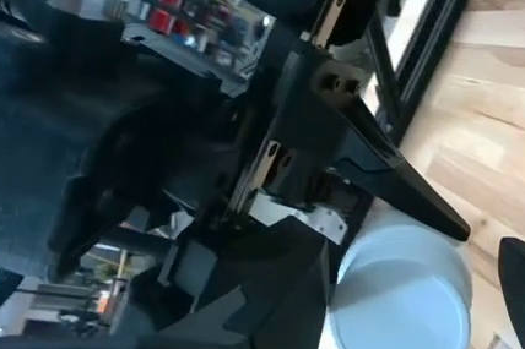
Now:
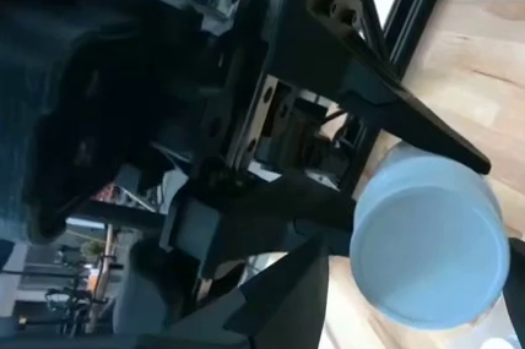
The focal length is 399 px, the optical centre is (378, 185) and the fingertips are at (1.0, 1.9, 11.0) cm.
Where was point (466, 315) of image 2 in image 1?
out of view
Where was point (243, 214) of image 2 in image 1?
[238, 258]
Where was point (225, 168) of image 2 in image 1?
[226, 212]
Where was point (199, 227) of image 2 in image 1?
[196, 266]
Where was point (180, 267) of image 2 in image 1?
[174, 303]
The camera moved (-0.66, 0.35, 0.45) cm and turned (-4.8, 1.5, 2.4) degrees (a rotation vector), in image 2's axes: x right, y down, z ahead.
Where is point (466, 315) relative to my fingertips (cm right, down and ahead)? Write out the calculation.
Same point in image 1: out of view, so can't triangulate
Depth by eye ≈ 9.4 cm
Right of the camera = (x - centre x) * depth / focal length = (466 - 378) * 9.4 / 399 = 2.1 cm
Down from the camera = (y - centre y) * depth / focal length = (315 - 185) * 9.4 / 399 = 3.1 cm
Offset = (right, down, depth) - fingertips = (2.1, 3.1, 9.4) - (1.0, 1.9, 11.0) = (1.1, 1.2, -1.6) cm
Between the fingers? yes
